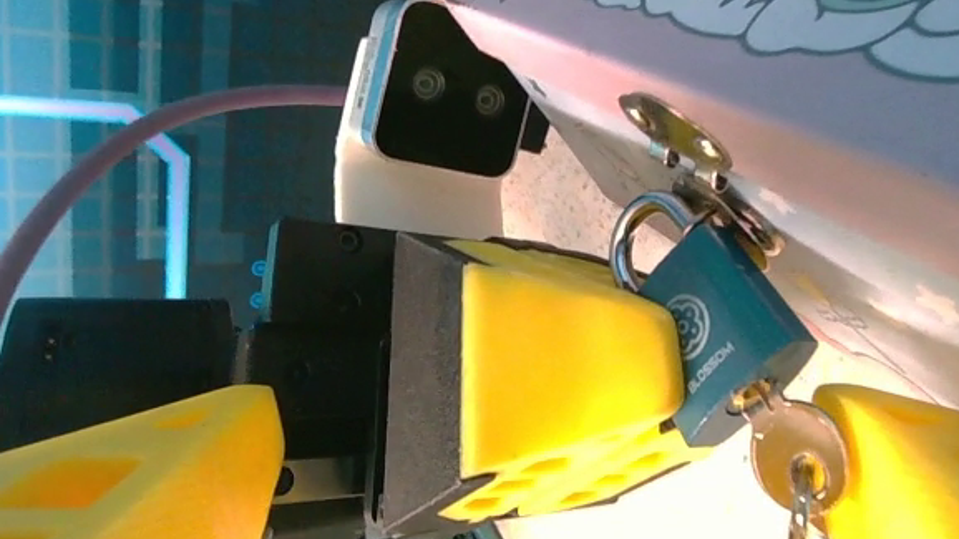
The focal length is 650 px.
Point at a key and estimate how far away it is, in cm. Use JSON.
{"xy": [798, 458], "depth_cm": 8.4}
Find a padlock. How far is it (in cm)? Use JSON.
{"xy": [742, 339], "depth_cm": 8.8}
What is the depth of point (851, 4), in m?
0.082
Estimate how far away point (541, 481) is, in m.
0.113
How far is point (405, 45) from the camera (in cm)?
15.9
